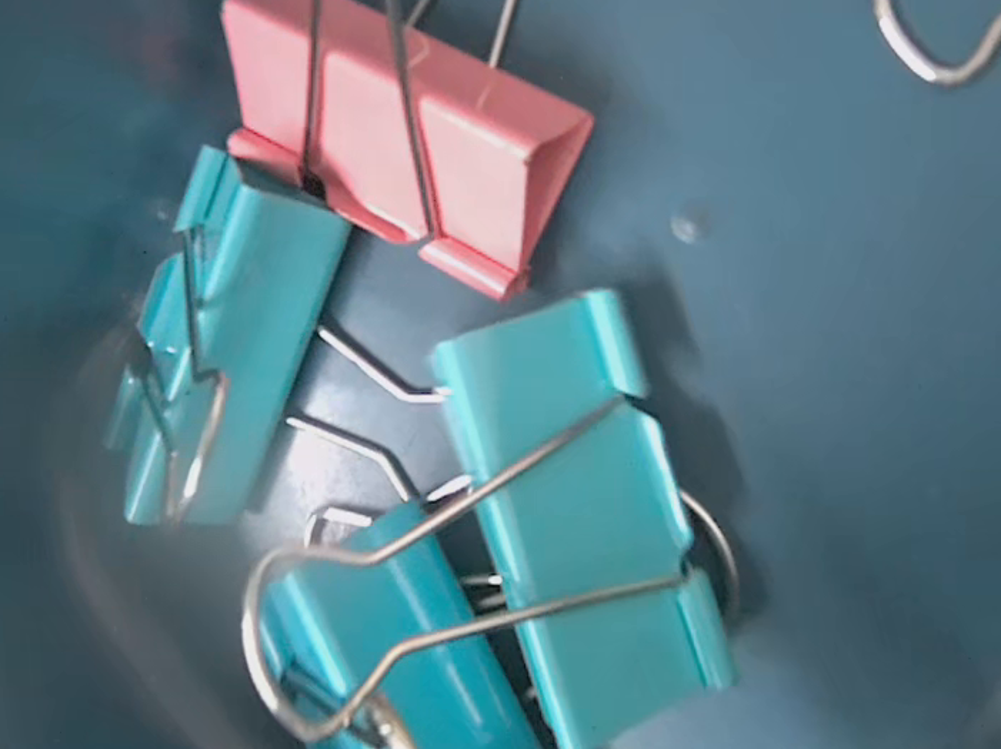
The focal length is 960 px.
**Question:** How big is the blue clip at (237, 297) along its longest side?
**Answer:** Maybe 52 mm.

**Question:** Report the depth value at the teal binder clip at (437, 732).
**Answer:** 129 mm.

